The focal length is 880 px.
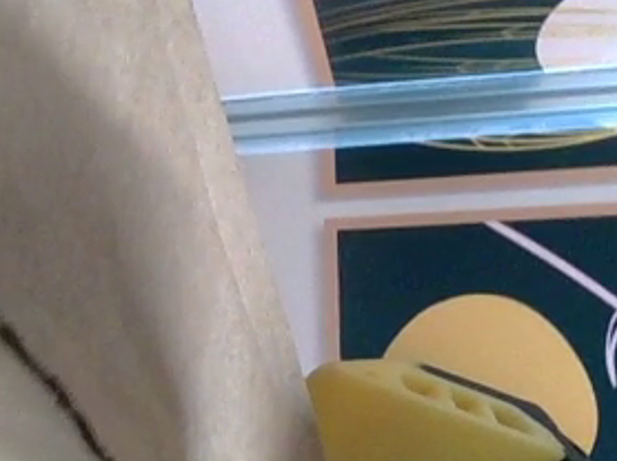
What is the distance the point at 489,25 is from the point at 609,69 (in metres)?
0.14

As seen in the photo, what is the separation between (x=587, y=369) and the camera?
0.74 meters

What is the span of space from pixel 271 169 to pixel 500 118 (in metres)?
0.21

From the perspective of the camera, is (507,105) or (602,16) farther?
(507,105)

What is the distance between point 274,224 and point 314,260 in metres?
0.05

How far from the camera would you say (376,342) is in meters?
0.77

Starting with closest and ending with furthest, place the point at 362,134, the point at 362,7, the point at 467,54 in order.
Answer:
the point at 362,7 → the point at 467,54 → the point at 362,134

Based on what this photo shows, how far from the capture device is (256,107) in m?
0.80

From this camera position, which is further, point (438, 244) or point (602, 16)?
point (438, 244)

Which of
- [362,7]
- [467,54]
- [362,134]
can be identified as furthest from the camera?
[362,134]

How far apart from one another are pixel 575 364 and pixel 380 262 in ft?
0.59

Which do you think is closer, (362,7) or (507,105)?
(362,7)

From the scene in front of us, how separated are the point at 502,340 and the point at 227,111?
314mm

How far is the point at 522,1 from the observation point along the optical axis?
2.143 feet

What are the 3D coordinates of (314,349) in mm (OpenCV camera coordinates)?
(4, 105, 775)

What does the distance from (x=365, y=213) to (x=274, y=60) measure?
0.533ft

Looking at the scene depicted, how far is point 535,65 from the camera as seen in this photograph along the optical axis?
0.76 m

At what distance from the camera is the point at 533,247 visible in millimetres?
773

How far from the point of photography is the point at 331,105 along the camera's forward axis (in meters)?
0.80

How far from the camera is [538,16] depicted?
67.6cm

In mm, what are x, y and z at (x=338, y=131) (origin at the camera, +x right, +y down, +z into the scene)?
(25, -88, 801)

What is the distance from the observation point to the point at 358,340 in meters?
0.77

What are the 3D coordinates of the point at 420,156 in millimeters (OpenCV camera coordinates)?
(98, -66, 803)
